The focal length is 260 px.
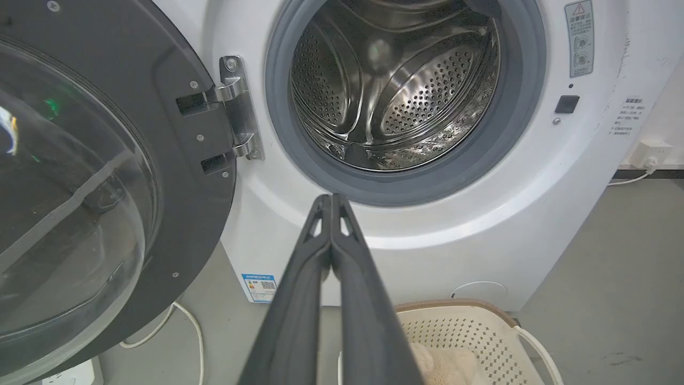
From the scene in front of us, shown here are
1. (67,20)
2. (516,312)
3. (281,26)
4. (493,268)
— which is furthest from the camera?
(516,312)

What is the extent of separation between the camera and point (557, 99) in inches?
12.09

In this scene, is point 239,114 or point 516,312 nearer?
point 239,114

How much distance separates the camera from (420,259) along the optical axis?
0.47m

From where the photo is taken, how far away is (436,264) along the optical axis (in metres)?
0.47

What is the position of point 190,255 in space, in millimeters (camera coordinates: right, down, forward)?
(-197, 93, 350)

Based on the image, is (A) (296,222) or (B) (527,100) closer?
(B) (527,100)

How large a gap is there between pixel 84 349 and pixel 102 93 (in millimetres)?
312

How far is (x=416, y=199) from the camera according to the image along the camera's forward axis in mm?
414

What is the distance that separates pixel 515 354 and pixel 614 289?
0.44m

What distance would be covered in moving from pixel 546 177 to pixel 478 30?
42.2 cm

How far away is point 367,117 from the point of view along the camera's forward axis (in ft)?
2.33

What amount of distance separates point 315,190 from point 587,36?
0.39 metres

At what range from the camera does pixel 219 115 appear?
0.983 ft

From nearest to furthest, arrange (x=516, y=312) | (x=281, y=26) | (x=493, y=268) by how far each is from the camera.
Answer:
(x=281, y=26) → (x=493, y=268) → (x=516, y=312)

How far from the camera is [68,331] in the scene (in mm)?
245

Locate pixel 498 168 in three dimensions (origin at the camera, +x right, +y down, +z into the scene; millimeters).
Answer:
(232, -26, 372)

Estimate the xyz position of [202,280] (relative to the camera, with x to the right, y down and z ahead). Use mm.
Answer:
(-358, 251, 693)

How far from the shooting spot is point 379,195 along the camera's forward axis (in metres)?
0.42

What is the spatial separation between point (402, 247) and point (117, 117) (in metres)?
0.42

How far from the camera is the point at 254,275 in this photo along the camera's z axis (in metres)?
0.54

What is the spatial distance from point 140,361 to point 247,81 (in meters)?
0.64
